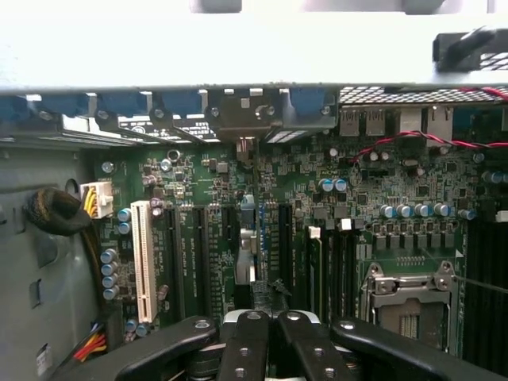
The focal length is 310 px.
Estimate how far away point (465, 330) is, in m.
0.242
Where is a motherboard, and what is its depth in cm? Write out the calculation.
Pixel: (327, 224)
Endpoints: (100, 231), (467, 231)
Span in the image = 467 - 100 = 367 px
Physical span ≈ 27.4 cm
Depth = focal length · physical span / span in the image = 310 · 27.4 / 367 = 23.1 cm
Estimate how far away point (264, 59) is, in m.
0.072
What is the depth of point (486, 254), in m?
0.235
